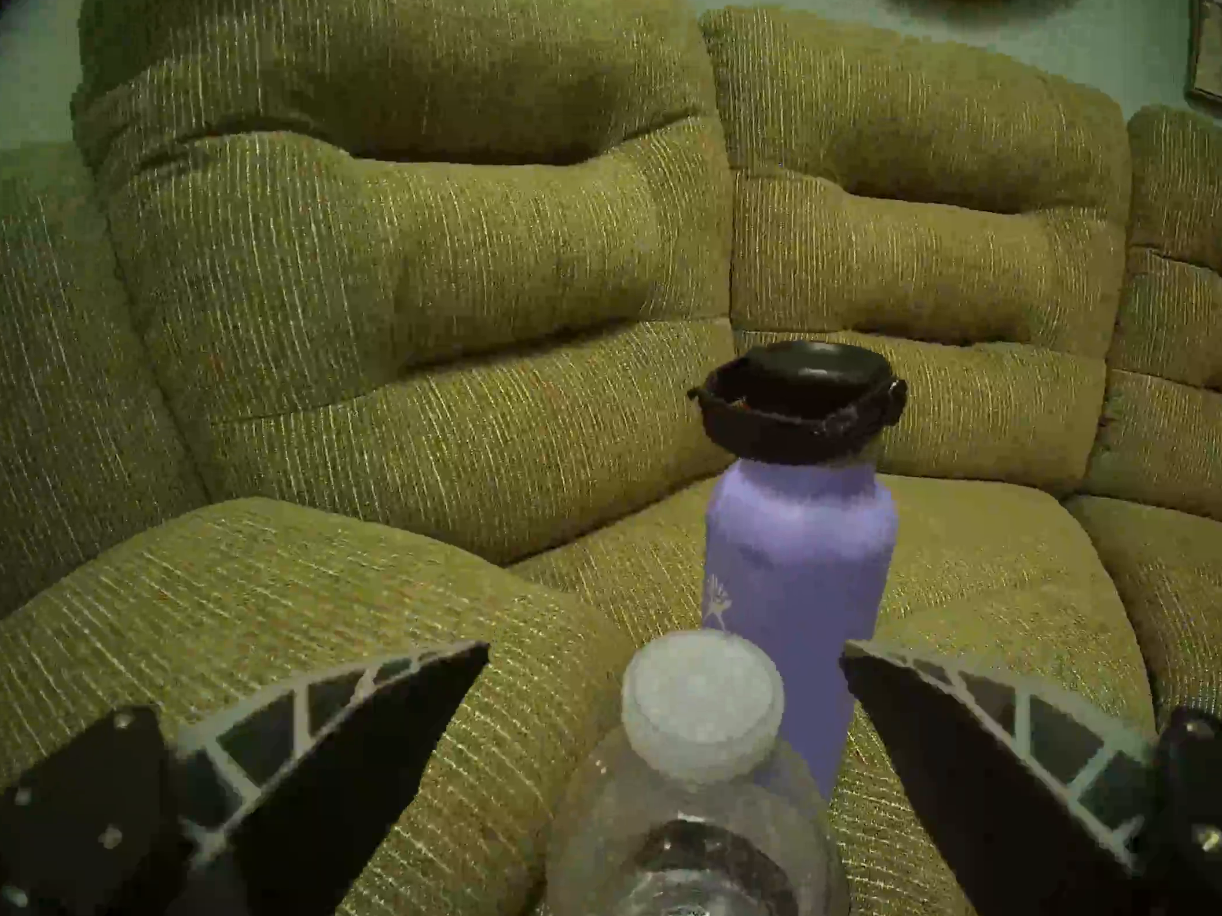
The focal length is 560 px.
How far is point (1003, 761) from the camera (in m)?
0.068
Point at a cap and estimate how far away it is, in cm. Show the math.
Location: (704, 703)
Endpoints: (622, 704), (784, 708)
Size in the image = sqrt((784 - 622)**2 + (708 - 704)**2) = 162 px
Real size ~ 2.7 cm
Distance = focal length * real size / size in the image = 560 * 2.7 / 162 = 9.3 cm
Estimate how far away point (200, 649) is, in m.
0.233
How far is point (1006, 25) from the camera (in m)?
0.990
